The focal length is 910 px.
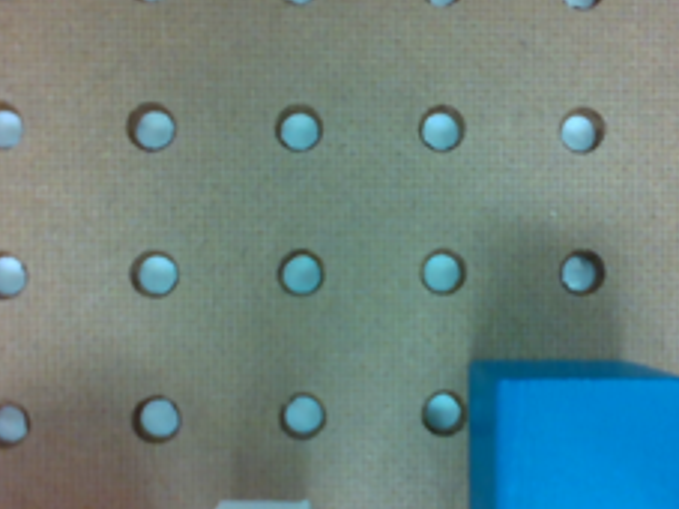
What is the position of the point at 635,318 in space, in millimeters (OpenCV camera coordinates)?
(52, 11, 162)

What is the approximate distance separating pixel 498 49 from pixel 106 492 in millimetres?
102

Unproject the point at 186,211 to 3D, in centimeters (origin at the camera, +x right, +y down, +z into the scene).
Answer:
(-2.6, -0.7, 15.8)

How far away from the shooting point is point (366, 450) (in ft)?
0.520

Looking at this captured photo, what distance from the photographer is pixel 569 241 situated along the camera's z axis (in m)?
0.161

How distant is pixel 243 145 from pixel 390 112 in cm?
2.6

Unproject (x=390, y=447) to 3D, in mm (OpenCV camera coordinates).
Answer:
(9, 34, 159)

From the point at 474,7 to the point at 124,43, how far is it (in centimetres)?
6.0

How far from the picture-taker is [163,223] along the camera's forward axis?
157 millimetres

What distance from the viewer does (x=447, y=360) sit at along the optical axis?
0.160 metres

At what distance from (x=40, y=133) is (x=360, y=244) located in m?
0.057

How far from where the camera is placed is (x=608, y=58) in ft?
0.533

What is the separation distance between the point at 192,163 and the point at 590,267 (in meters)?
0.072

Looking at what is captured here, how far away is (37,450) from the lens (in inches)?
6.12

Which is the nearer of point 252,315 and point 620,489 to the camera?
point 620,489

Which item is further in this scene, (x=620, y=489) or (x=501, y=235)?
(x=501, y=235)

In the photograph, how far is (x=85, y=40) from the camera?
157 millimetres

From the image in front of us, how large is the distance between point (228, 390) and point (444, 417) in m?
0.038

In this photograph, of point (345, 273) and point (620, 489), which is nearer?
point (620, 489)

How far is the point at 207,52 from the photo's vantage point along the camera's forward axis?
15.8cm

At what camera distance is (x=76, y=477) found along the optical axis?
6.13 inches
